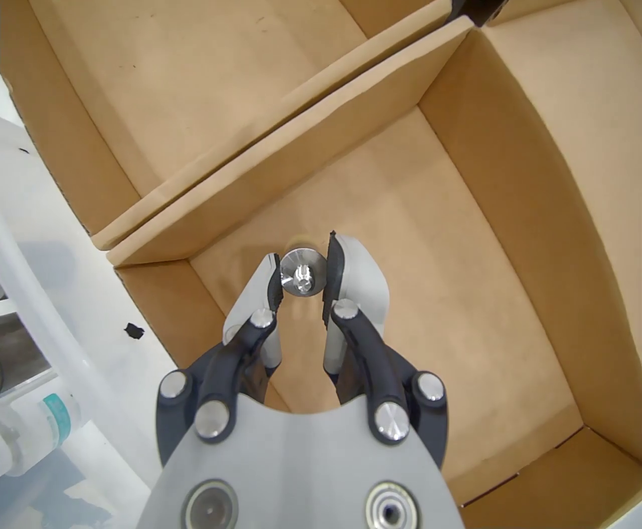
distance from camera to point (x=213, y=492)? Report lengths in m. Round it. 0.04 m
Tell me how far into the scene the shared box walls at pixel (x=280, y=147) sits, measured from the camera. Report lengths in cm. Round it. 11 cm
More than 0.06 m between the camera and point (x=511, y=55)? Yes
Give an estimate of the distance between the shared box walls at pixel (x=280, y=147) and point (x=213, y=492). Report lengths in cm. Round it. 12 cm
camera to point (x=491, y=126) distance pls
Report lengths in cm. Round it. 12 cm
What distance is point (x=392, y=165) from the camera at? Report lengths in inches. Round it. 7 in
